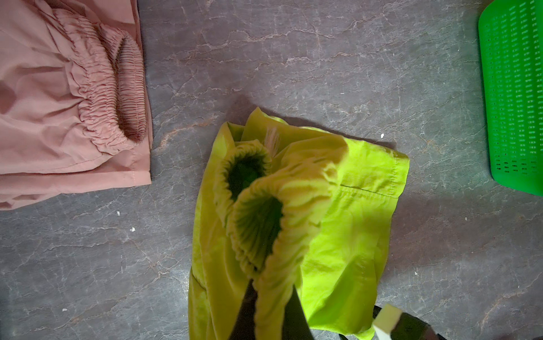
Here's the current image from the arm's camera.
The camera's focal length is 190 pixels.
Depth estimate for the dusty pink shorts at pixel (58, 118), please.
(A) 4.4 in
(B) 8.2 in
B
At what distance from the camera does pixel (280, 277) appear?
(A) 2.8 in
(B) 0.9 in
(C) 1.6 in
A
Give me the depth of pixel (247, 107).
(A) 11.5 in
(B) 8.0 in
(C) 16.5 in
A
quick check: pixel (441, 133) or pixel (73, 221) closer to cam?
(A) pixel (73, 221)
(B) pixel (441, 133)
A
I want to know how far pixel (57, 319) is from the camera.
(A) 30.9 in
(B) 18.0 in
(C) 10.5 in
C
